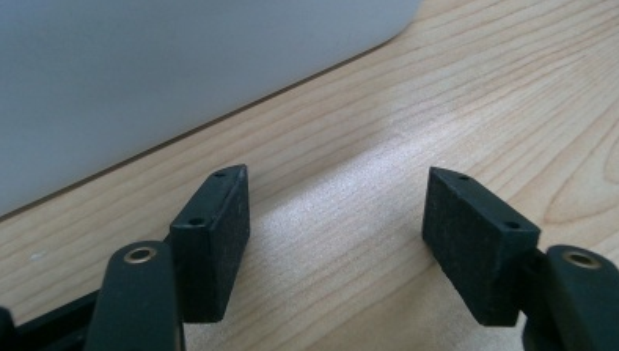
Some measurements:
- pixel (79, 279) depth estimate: 0.099 m
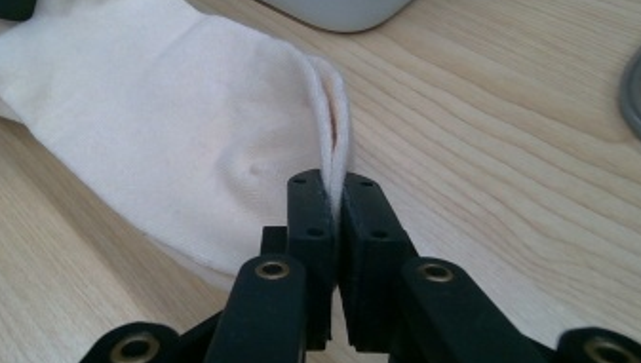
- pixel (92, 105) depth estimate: 0.147 m
